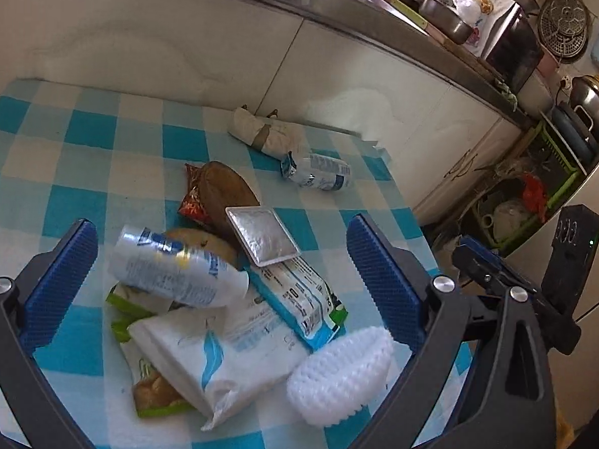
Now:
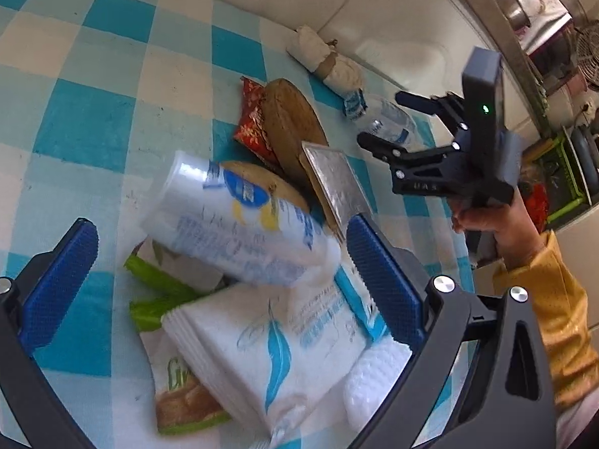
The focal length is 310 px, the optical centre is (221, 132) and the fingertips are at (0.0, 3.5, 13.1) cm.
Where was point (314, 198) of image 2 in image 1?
[238, 245]
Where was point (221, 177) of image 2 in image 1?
[149, 238]
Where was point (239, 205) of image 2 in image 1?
[160, 254]
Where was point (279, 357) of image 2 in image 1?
[213, 355]
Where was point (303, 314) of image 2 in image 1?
[238, 329]
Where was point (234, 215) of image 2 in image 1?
[157, 260]
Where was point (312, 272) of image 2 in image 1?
[226, 296]
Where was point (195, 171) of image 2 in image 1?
[133, 236]
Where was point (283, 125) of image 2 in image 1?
[213, 197]
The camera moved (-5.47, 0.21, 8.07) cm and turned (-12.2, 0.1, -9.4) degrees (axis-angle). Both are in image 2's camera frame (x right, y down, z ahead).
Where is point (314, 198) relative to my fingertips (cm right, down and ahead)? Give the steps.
In image 1: (238, 245)
Lens distortion: small
With the camera's turn undone = (238, 245) rotated by (12.2, -0.1, 9.4) degrees = (224, 176)
Disparity in x = 224 - 314 = -90 px
Pixels from centre = 224 - 221 = 3 px
Depth = (focal length · move right - pixels from centre · move ahead) / disparity = (310 · (-5.47) - 3 · 8.07) / (-90) = (-1695.7 - 24.21) / (-90) = -1719.91 / (-90) = 19.1 cm
Right of the camera ≈ 6.0 cm
Down from the camera ≈ 4.2 cm
From the fingertips = (right, down, depth) - fingertips = (6.0, 4.2, 19.1) - (0.0, 3.5, 13.1) = (6.0, 0.7, 6.0) cm
Between the fingers? no
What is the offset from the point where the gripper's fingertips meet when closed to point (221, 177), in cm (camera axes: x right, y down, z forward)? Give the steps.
In image 1: (149, 238)
Lens distortion: too large to triangulate
Depth ≈ 12.1 cm
Right of the camera = (x - centre x) · depth / focal length = (221 - 221) · 12.1 / 310 = 0.0 cm
Down from the camera = (y - centre y) · depth / focal length = (177 - 132) · 12.1 / 310 = 1.8 cm
From the fingertips = (right, down, depth) - fingertips = (0.0, 1.8, 12.1) - (0.0, 3.5, 13.1) = (0.0, -1.7, -1.0) cm
Between the fingers? no
